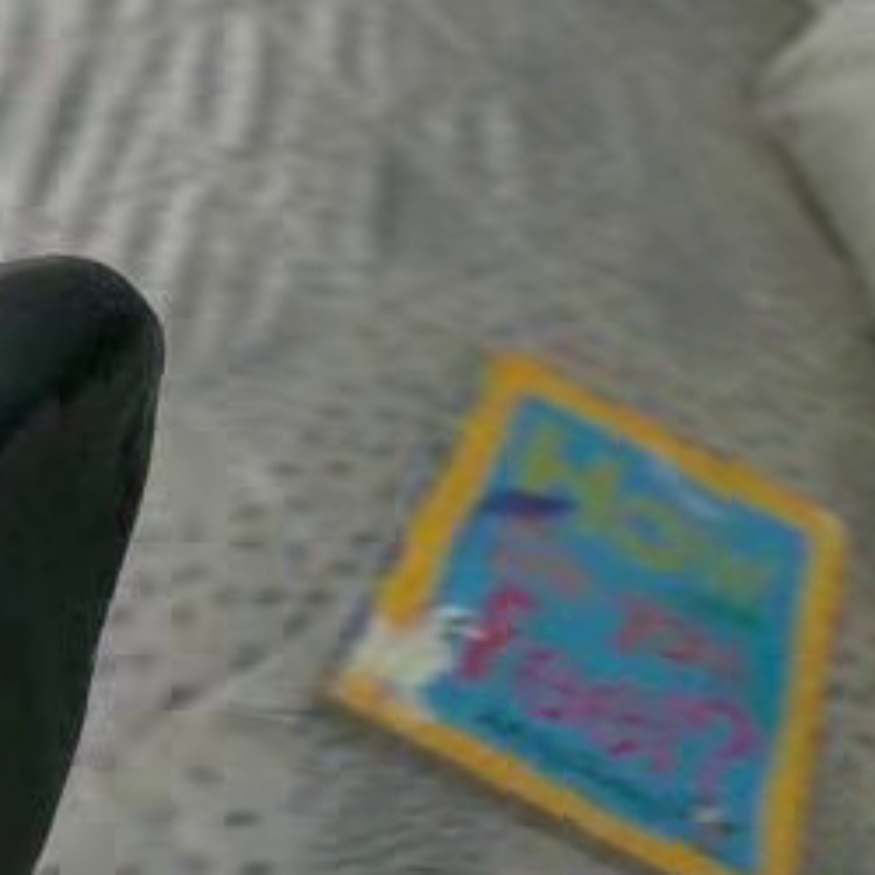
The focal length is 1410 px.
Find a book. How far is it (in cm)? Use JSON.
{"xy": [596, 631], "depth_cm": 53.2}
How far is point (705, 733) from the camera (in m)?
0.517
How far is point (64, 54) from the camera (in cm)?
66.0
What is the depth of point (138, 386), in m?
0.096
